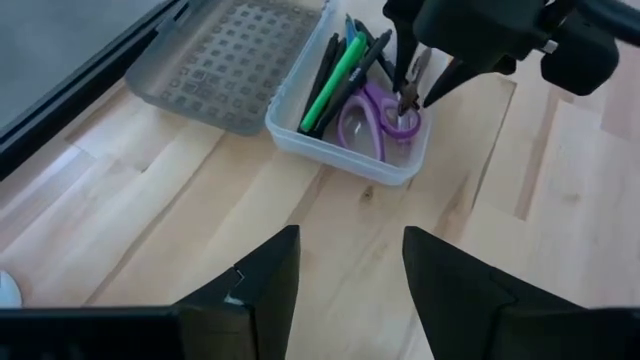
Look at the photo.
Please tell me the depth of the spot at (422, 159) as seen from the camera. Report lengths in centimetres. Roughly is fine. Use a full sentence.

The spot at (422, 159) is at a depth of 27 centimetres.

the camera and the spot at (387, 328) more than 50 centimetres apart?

no

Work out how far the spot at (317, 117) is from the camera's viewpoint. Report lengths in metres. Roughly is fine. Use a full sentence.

In this image, the depth of the spot at (317, 117) is roughly 0.29 metres.

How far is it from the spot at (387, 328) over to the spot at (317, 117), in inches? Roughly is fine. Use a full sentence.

Going straight from the spot at (387, 328) to the spot at (317, 117) covers 7 inches.

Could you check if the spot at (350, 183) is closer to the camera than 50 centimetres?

yes

